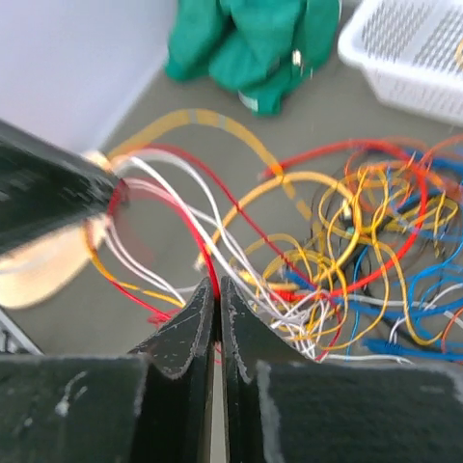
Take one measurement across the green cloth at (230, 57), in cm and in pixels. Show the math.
Real size: about 25.8 cm
Opposite edges: (169, 57), (327, 57)
Size in the image = 327 - 169 = 158 px
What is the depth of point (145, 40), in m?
0.737
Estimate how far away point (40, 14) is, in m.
0.582
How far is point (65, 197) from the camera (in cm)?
15.9
